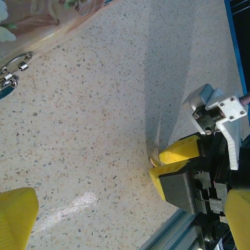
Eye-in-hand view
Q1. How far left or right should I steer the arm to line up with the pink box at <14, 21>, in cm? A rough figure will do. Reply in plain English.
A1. The horizontal offset in the image from the tool tip to the pink box at <14, 21> is 6 cm to the left.

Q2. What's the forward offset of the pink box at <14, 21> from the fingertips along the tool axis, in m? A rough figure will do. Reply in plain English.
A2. Moving straight along its axis, the tool tip reaches the level of the pink box at <14, 21> after 0.04 m.

